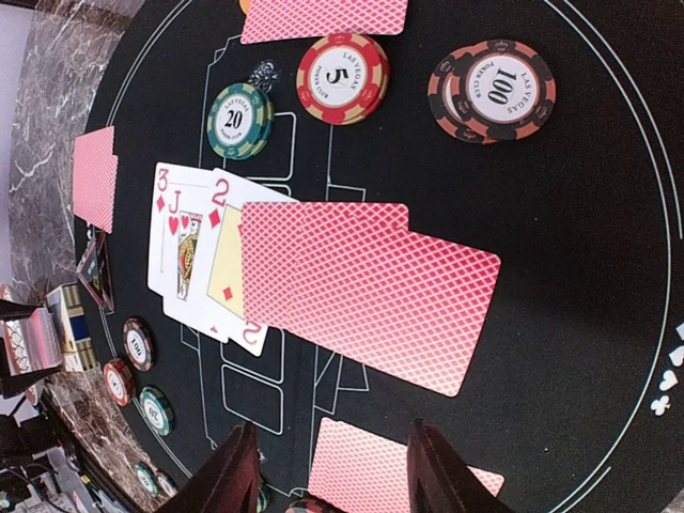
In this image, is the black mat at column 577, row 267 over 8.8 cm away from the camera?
yes

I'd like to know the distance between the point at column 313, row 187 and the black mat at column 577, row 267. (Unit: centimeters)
I get 11.6 cm.

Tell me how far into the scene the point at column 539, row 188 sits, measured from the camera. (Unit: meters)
Approximately 0.118 m.

